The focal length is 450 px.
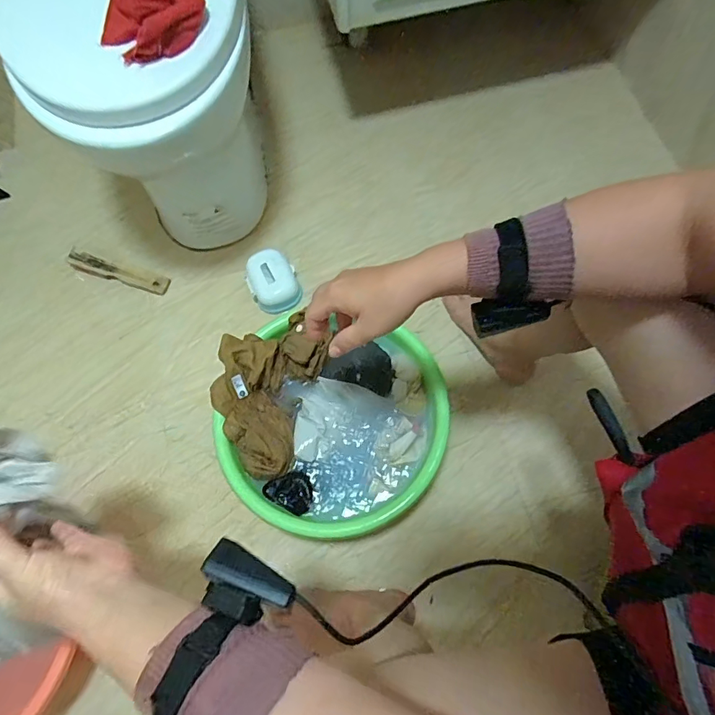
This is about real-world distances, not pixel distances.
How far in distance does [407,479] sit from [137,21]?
0.719 metres

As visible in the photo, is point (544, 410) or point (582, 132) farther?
point (582, 132)

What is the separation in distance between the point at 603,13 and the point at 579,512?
978 mm

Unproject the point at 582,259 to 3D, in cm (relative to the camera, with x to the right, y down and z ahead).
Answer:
(18.1, -7.9, 35.9)

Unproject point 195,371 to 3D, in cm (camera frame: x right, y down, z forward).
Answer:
(-32.8, 2.8, 90.2)

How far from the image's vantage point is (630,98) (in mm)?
1020

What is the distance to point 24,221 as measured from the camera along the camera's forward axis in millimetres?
1025

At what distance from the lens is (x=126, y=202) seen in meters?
1.018

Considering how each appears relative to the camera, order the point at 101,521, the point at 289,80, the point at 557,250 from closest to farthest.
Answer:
the point at 557,250
the point at 101,521
the point at 289,80

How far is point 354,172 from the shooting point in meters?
1.039

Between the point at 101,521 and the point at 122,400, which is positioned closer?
the point at 101,521

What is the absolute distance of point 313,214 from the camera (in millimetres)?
1014

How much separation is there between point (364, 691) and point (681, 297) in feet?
1.242

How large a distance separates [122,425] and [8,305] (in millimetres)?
475

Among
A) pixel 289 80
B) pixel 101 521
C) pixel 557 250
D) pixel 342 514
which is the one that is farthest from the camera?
pixel 289 80

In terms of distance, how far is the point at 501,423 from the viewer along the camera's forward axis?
2.678 ft

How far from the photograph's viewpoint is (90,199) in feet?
3.358

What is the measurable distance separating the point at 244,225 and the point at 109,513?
0.606 meters

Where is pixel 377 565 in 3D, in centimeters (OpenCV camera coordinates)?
(3.4, 35.6, 76.2)

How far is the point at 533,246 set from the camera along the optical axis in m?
0.368

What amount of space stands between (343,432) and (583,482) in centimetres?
42.5

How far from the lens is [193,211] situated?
875 mm
